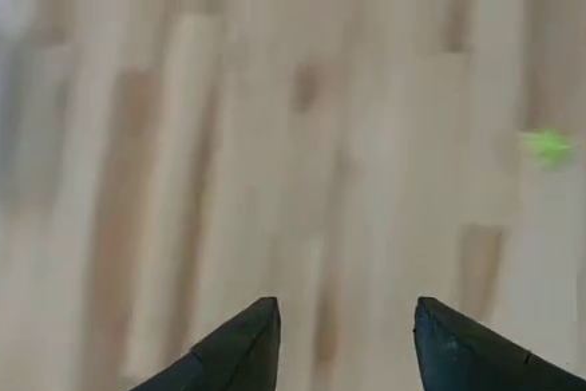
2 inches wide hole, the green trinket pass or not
yes
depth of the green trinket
12.0 inches.
